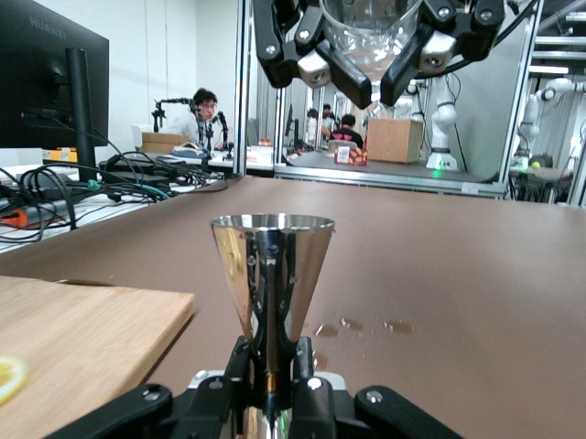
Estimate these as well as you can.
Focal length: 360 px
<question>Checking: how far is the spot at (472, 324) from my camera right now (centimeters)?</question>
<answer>35.5 centimeters.</answer>
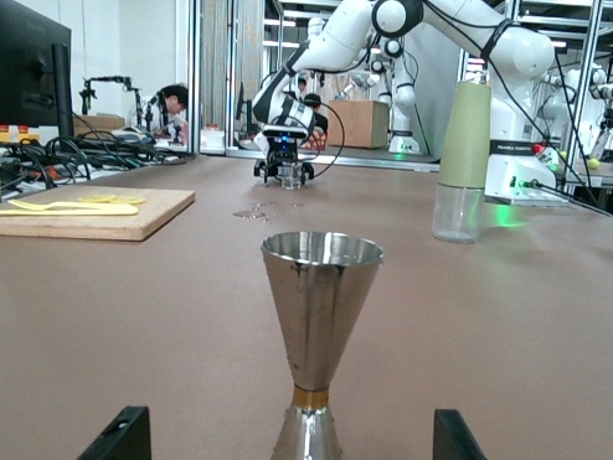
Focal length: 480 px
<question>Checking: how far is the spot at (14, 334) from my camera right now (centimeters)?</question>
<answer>35.2 centimeters.</answer>
